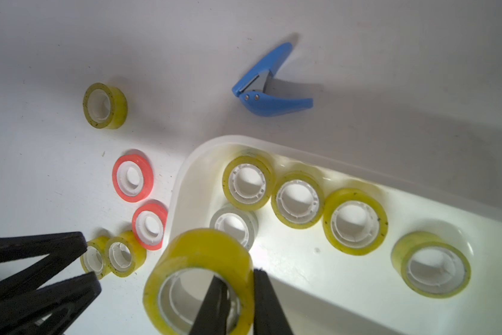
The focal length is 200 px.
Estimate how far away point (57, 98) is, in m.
0.271
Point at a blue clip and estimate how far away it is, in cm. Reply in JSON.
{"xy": [266, 105], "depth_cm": 17.2}
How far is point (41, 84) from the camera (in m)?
0.278
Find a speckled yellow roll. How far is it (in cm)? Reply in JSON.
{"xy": [104, 99], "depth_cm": 24.0}
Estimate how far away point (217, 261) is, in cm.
7.8
